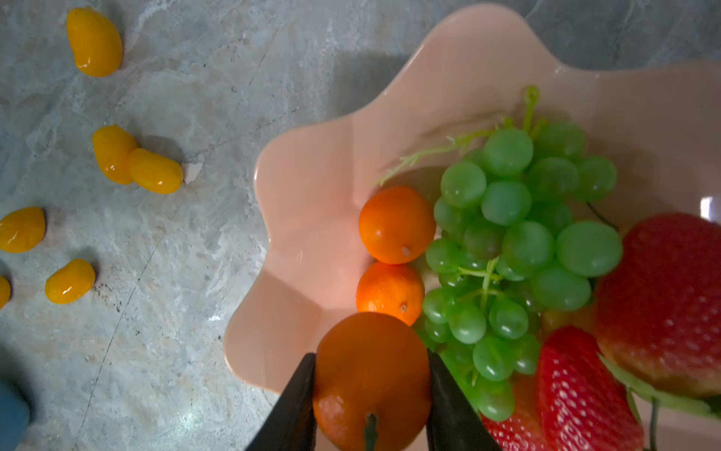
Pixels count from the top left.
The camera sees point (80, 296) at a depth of 0.228 m.
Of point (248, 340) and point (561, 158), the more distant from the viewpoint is point (248, 340).
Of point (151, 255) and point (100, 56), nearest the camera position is point (100, 56).
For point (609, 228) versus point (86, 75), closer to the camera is point (609, 228).
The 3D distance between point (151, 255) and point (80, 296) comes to 0.088 m.
